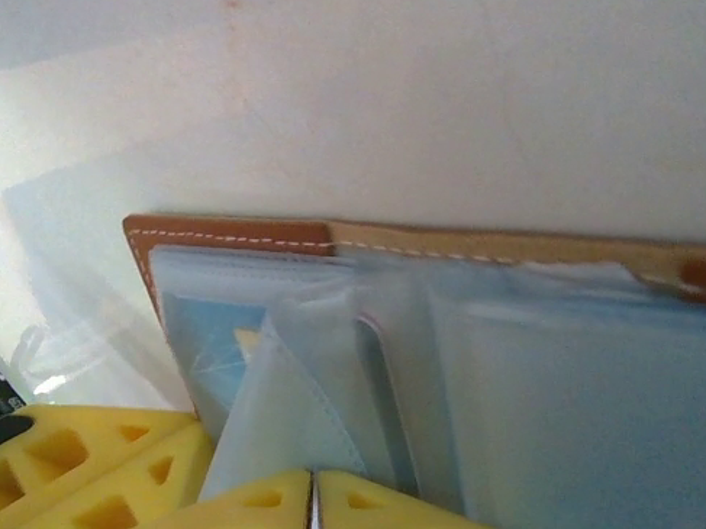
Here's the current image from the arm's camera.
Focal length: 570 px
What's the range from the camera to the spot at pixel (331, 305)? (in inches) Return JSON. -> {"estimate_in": 3}
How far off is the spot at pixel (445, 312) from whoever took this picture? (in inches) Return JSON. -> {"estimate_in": 3}
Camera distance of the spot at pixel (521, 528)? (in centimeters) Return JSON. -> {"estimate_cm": 8}
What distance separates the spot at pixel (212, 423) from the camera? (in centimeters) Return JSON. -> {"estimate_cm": 12}
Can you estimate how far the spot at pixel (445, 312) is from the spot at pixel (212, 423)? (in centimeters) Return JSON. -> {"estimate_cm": 7}
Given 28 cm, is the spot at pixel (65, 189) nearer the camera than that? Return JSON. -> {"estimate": true}
